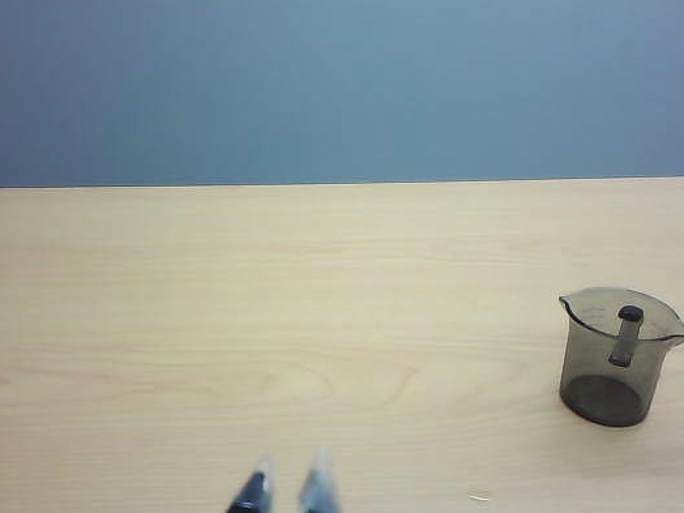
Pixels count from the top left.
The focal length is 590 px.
Looking through the camera, point [376, 116] is about 691 mm away.
The camera sees point [397, 450] at a depth of 324 mm.
The vector from point [306, 141] to point [546, 270] has a length of 328 mm.
From the lens, point [632, 122] is about 695 mm away.
By my estimate, point [546, 270] is 509 mm from the camera.
For point [43, 338] versus point [306, 141], closer to the camera is point [43, 338].
